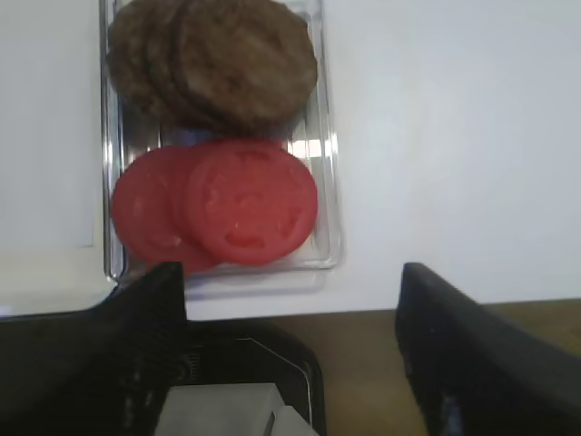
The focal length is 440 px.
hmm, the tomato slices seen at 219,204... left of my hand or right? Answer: Left.
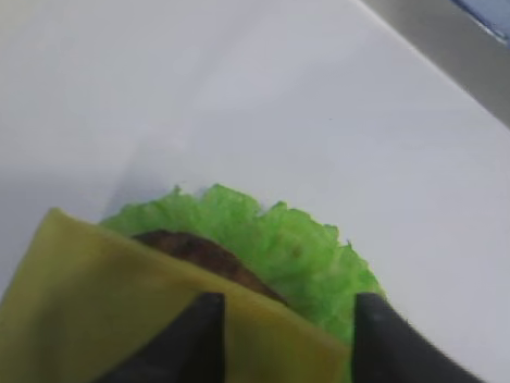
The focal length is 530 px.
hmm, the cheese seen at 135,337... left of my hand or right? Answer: Left.
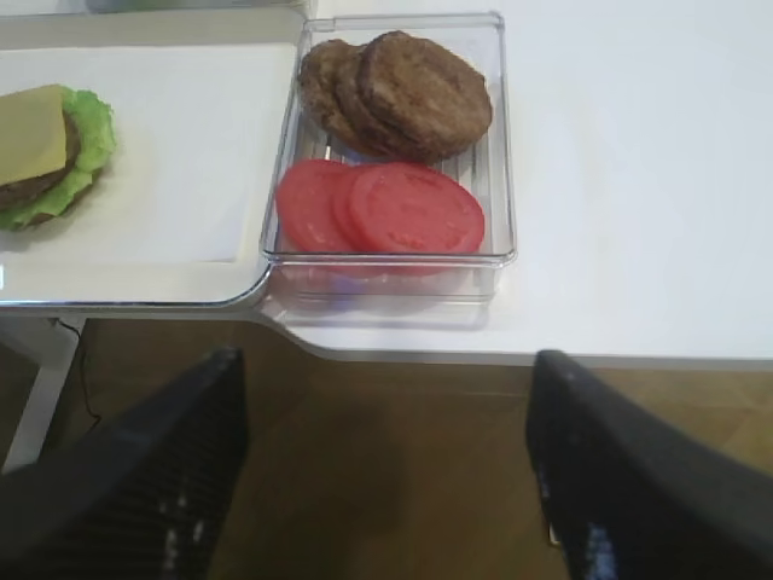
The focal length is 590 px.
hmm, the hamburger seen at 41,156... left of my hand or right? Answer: Left.
